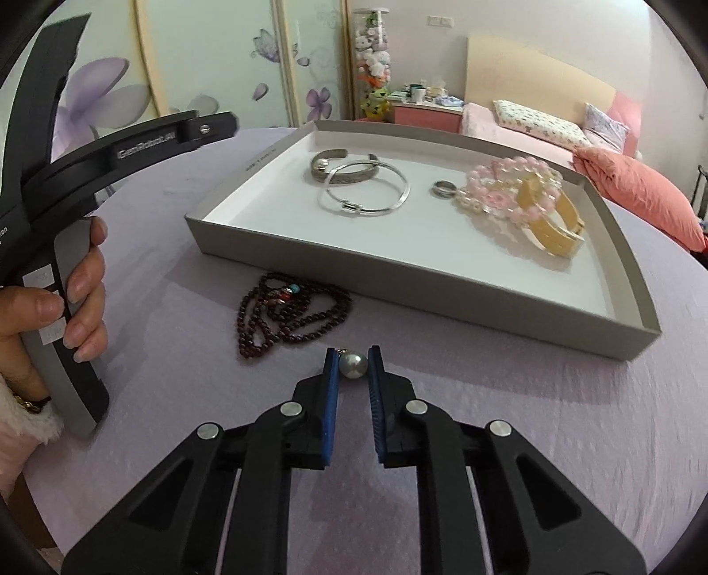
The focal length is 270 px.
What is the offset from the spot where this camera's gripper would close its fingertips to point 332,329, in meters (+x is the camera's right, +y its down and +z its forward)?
(-0.013, -0.014, 0.016)

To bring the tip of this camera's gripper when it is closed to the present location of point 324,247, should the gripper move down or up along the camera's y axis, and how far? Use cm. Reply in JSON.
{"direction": "up", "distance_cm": 5.6}

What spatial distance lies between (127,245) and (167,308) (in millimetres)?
139

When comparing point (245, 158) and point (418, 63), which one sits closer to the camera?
point (245, 158)

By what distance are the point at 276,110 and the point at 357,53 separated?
892mm

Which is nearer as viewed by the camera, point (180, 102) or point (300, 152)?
point (300, 152)

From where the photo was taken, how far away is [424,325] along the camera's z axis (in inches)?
5.64

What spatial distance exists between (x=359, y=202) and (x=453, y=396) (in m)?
0.164

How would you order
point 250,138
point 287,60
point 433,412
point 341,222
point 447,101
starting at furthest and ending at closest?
1. point 447,101
2. point 287,60
3. point 250,138
4. point 341,222
5. point 433,412

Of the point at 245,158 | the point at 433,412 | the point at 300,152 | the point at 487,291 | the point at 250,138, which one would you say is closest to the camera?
the point at 433,412

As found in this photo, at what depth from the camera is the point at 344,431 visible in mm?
111

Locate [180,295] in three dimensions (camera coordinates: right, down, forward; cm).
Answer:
(-12.3, 0.6, 16.6)

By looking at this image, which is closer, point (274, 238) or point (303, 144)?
point (274, 238)

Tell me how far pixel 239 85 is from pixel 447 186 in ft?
3.856

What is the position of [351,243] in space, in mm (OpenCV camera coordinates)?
(-2, -30, 186)

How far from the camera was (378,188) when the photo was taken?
0.230 meters

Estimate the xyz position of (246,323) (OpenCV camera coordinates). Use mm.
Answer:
(-62, 21, 149)

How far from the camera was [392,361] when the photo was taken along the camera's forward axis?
13.2cm

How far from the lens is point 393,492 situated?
91 mm

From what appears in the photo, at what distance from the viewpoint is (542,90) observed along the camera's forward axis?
3.861 ft

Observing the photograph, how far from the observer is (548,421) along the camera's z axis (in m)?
0.101

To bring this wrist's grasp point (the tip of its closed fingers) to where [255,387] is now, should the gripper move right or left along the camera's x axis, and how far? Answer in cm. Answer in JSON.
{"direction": "left", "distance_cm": 5.0}

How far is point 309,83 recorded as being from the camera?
50.76 inches

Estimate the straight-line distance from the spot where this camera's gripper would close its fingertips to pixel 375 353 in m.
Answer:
0.023

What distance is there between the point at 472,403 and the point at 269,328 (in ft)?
0.368

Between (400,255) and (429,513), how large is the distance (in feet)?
0.505

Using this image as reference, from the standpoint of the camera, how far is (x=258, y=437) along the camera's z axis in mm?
60
